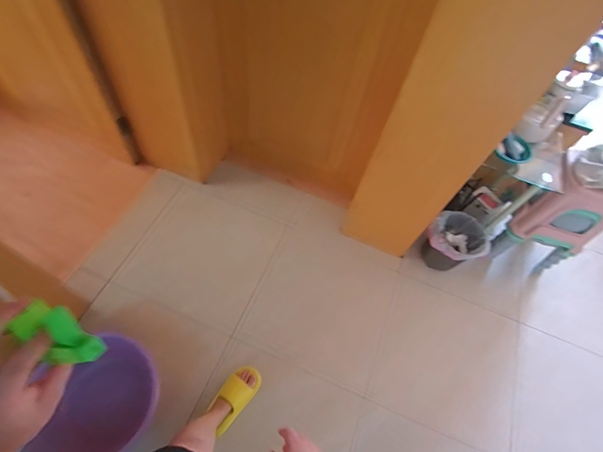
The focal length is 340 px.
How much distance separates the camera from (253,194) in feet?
6.586

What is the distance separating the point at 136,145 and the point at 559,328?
244.4 cm

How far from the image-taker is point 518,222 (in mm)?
1582

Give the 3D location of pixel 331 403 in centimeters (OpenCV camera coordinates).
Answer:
(12.5, 74.3, 141.4)

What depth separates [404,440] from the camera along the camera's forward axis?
1.371 m

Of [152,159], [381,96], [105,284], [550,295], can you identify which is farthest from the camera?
[152,159]

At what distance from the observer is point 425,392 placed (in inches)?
57.78

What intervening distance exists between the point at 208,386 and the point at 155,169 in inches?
50.42

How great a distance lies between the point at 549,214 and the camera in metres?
1.476

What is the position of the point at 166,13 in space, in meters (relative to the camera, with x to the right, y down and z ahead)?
(-0.531, -0.842, 1.334)

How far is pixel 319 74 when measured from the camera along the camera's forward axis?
1419 mm

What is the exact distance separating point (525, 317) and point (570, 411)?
43.0 cm

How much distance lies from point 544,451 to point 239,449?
1.251 meters

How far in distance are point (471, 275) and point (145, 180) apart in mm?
1845

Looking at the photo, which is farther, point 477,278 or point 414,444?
point 477,278

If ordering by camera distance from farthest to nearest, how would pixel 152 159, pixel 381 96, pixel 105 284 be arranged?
pixel 152 159 → pixel 105 284 → pixel 381 96

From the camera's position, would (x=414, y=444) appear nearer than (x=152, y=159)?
Yes

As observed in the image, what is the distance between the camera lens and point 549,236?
154.6 centimetres

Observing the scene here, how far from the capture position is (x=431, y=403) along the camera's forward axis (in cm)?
143.1

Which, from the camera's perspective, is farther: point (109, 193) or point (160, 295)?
point (109, 193)

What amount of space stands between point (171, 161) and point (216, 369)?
1233mm

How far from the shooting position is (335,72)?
4.508 feet

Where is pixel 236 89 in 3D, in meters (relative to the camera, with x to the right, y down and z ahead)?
(-0.321, -0.672, 1.665)
